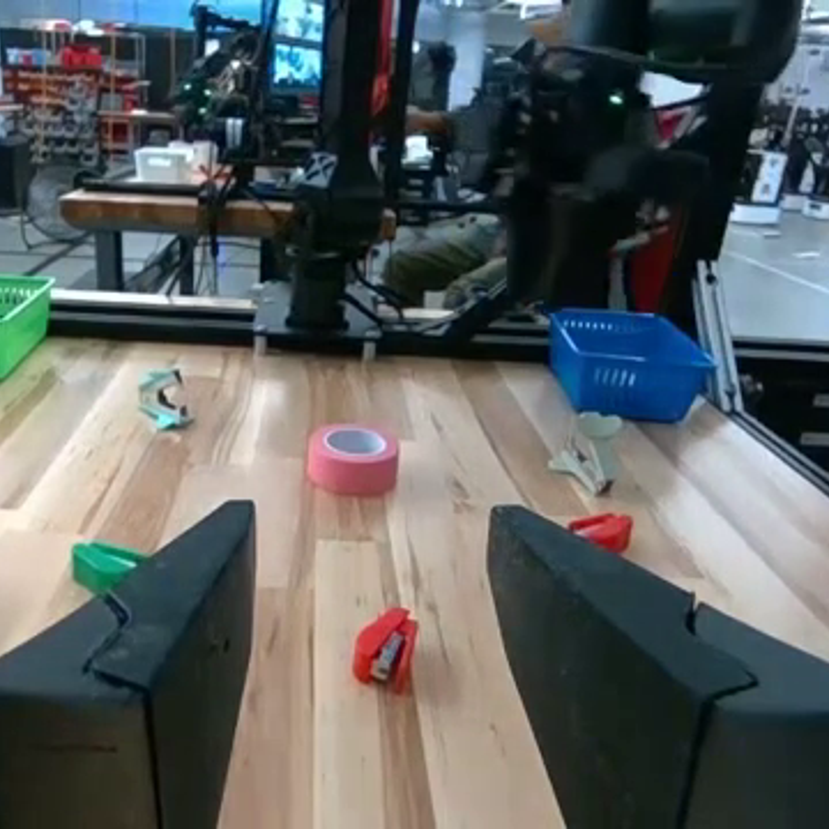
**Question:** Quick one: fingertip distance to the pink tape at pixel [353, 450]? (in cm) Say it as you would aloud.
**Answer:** forty centimetres

